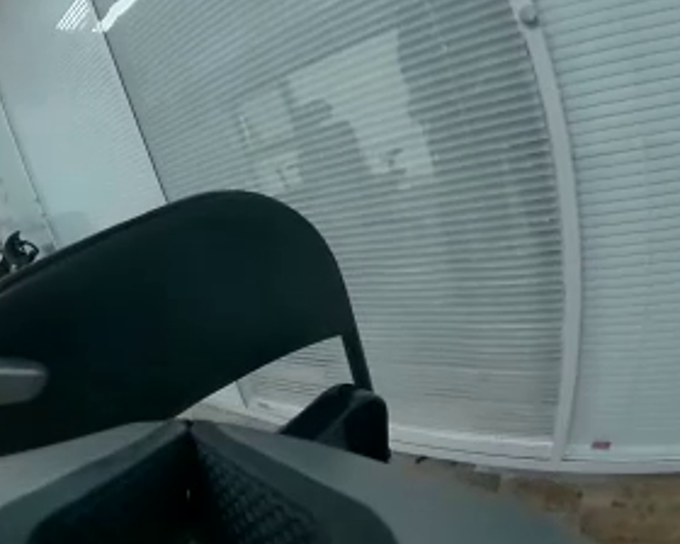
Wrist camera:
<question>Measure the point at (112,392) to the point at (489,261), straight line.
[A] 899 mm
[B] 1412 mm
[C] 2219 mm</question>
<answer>A</answer>
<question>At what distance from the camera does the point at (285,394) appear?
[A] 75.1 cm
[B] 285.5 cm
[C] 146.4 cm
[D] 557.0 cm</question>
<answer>C</answer>
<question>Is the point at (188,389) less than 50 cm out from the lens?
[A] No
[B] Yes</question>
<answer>B</answer>
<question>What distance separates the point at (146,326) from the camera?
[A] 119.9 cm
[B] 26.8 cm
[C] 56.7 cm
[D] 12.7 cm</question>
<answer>B</answer>
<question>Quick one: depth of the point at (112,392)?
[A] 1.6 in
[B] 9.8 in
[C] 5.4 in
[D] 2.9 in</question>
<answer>B</answer>
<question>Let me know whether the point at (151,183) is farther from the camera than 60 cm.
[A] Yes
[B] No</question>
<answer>A</answer>
